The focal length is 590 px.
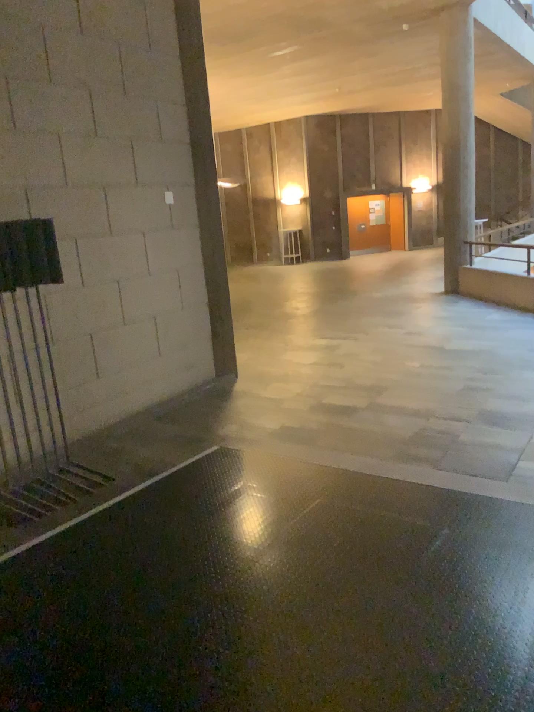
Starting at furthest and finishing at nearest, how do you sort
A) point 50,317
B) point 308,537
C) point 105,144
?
1. point 105,144
2. point 50,317
3. point 308,537

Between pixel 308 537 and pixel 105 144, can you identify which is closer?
pixel 308 537

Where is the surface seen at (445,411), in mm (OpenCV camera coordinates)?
(1485, 526, 4891)

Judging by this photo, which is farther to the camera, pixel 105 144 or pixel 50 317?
pixel 105 144

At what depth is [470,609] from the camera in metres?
2.40

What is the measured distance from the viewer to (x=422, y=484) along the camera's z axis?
3.65 metres

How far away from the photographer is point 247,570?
277 centimetres

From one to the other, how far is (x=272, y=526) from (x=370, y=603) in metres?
0.83

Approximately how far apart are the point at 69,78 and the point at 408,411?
151 inches

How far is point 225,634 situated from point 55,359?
3.05m

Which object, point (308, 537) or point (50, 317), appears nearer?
point (308, 537)

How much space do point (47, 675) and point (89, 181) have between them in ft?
12.5

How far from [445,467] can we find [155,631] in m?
2.23

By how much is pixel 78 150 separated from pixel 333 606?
13.0 feet

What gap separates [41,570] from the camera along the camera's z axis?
2.87 m

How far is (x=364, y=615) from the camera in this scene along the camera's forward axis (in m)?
2.40

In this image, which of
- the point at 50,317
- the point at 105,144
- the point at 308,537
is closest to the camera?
the point at 308,537

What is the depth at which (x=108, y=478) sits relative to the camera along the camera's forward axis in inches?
160

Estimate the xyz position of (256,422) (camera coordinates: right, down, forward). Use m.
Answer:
(-0.08, 0.63, 4.98)

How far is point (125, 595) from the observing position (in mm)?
2627

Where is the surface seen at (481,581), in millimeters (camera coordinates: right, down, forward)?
(941, 1019, 2580)

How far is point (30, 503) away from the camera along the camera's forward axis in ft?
12.4

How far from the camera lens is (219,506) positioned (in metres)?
3.48
